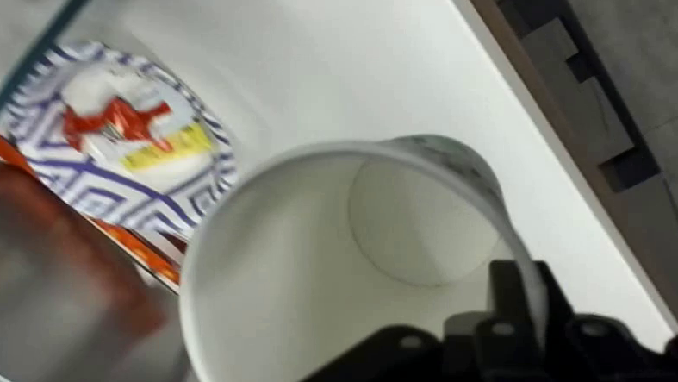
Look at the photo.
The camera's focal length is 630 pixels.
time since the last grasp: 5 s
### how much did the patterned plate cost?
i can't tell the price of the plate from a photo.

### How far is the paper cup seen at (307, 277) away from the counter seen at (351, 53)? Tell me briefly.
22.9 cm

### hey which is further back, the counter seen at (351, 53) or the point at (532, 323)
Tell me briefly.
I think the counter seen at (351, 53).

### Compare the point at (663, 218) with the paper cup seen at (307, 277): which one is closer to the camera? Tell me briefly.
The nearer one is the paper cup seen at (307, 277).

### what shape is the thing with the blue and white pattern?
round

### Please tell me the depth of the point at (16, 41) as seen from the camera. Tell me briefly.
About 43.9 cm.

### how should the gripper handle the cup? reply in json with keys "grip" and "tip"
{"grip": "gentle", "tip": "hold it by the wall without squeezing hard, so it doesn't get crushed"}

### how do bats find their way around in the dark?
most bats make high-pitched sounds and listen for the echoes.

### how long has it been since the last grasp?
5 s

